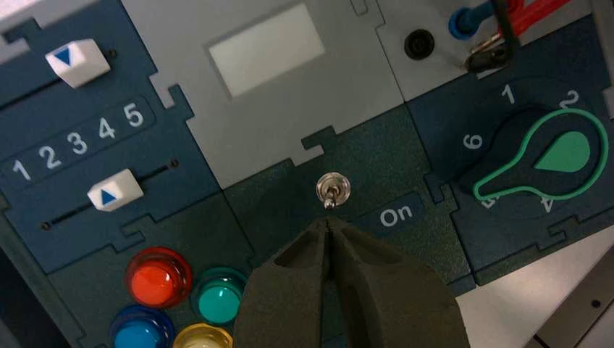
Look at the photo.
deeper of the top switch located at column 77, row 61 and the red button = The red button
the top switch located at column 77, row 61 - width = 1.9 cm
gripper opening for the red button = 3.0 cm
